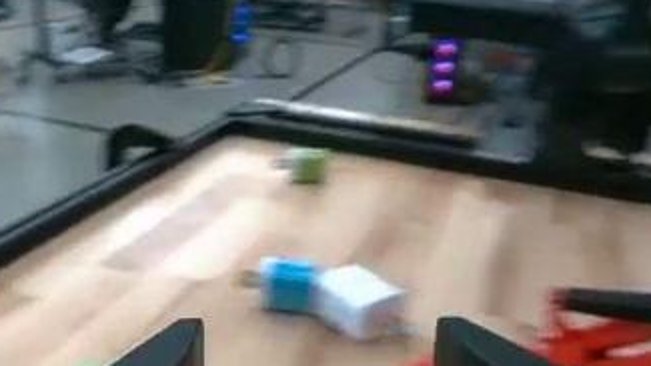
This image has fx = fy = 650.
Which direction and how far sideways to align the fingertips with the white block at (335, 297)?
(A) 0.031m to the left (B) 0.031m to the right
(B)

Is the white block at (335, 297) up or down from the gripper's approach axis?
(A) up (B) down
(B)

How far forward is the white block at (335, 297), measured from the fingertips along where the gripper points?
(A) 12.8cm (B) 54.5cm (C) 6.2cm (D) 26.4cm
(D)

